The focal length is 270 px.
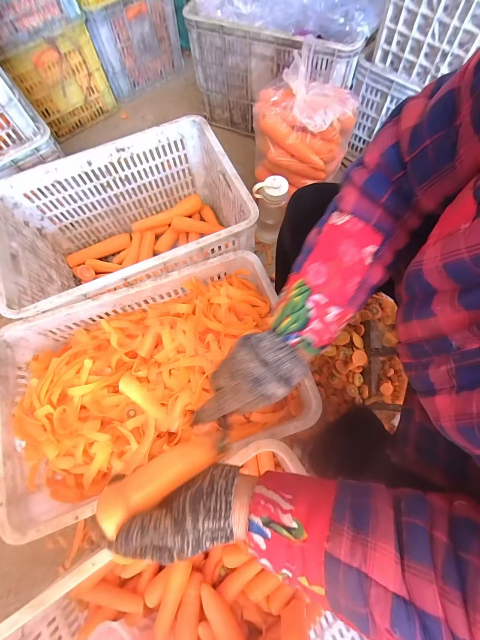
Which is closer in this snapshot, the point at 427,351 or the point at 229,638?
the point at 427,351

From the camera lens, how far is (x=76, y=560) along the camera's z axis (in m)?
0.597

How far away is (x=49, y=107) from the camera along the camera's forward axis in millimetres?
924

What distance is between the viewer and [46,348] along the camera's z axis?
58.1 centimetres

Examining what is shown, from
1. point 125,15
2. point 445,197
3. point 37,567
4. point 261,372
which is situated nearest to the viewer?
point 445,197

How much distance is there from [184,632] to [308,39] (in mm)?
1302

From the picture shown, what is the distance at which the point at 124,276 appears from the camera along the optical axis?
1.679 ft

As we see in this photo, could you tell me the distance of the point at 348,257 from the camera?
0.269 m

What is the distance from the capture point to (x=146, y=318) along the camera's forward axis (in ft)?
1.914

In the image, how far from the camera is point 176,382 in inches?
19.23

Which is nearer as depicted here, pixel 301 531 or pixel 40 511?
pixel 301 531

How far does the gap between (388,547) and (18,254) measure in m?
0.789

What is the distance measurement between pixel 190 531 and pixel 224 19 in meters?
1.121

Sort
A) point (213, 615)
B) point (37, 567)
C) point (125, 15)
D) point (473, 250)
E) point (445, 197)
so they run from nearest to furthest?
1. point (473, 250)
2. point (445, 197)
3. point (213, 615)
4. point (37, 567)
5. point (125, 15)

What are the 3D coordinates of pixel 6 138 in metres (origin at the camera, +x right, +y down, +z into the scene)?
(-0.539, -0.418, 0.620)

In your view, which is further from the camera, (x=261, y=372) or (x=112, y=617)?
(x=112, y=617)

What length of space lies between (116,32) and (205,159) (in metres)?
0.646

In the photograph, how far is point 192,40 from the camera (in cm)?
80.6

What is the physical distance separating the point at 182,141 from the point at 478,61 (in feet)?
2.100

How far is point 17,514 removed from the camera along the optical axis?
16.21 inches

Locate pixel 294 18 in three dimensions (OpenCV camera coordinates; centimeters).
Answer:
(16.0, -88.9, 79.3)

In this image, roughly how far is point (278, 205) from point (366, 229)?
0.504 metres

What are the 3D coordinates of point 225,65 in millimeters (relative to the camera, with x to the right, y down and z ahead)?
(-45, -782, 825)
